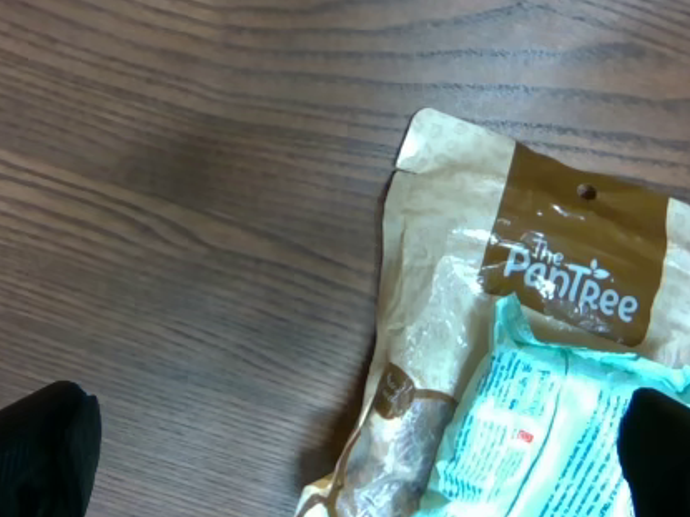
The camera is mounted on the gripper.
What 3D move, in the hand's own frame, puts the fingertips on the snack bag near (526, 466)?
Right 0.066 m, then down 0.094 m, then forward 0.068 m.

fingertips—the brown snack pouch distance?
0.157 m.

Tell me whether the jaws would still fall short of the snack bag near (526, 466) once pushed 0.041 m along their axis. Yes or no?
Yes.

